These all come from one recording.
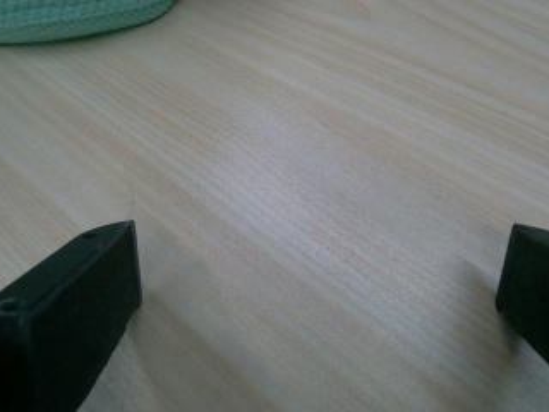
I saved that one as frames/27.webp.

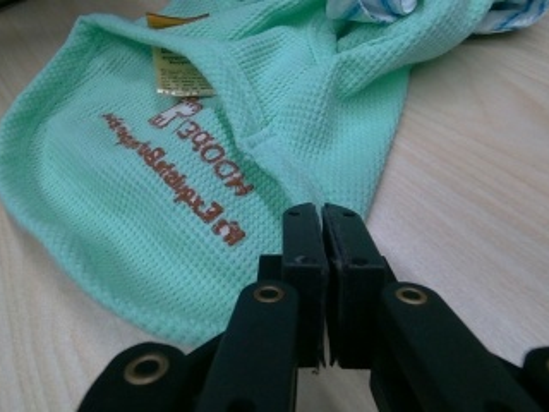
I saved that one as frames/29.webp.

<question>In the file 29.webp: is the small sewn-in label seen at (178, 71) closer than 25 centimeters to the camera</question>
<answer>Yes.</answer>
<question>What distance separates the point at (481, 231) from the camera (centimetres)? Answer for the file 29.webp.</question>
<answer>12.1 centimeters from the camera.</answer>
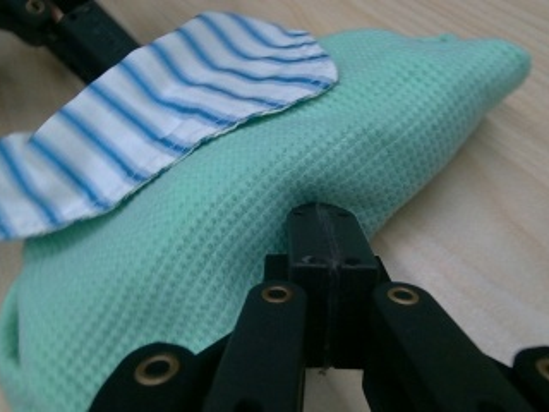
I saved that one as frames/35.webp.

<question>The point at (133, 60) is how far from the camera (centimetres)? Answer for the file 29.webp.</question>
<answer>The camera is 18.3 centimeters from the point at (133, 60).</answer>
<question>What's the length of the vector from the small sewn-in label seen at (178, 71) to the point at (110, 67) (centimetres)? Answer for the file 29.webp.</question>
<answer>Around 4.3 centimeters, point to point.</answer>
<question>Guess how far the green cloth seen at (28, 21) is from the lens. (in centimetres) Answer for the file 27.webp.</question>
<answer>Maybe 13.9 centimeters.</answer>
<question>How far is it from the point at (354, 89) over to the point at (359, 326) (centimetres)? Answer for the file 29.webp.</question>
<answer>About 10.3 centimeters apart.</answer>
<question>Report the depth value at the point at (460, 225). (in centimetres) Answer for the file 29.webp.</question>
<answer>Approximately 12.3 centimeters.</answer>
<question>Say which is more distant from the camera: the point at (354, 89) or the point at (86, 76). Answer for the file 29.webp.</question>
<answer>The point at (86, 76) is the farther one.</answer>
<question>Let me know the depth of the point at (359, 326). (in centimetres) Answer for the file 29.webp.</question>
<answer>About 7.4 centimeters.</answer>
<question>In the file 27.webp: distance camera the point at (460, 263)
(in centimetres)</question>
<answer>About 10.2 centimeters from the camera.</answer>
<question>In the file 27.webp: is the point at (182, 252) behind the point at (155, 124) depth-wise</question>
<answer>No.</answer>
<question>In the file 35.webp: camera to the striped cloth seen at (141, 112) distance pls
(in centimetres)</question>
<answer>Roughly 12.7 centimeters from the viewpoint.</answer>
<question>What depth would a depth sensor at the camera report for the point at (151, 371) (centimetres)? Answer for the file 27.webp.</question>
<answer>Around 9.2 centimeters.</answer>
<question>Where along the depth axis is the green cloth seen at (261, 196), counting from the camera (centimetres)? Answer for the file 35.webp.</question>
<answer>About 8.7 centimeters from the camera.</answer>
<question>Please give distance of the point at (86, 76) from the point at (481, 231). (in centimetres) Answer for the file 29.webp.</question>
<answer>About 18.7 centimeters apart.</answer>
